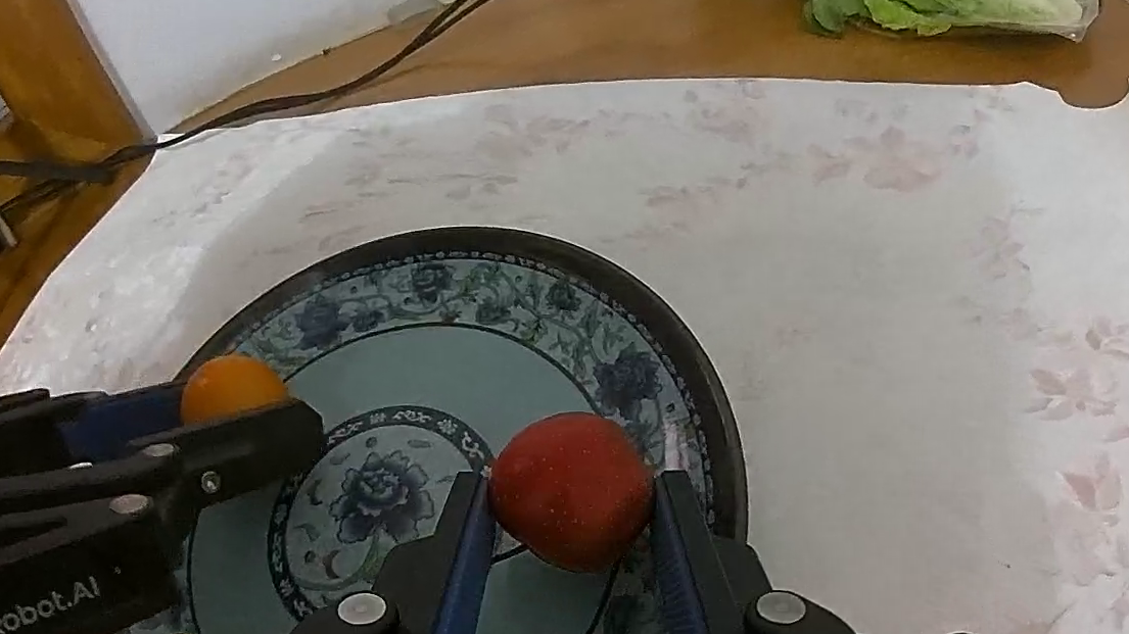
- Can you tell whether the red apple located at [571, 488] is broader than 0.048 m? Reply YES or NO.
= NO
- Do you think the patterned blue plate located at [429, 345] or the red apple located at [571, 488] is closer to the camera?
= red apple
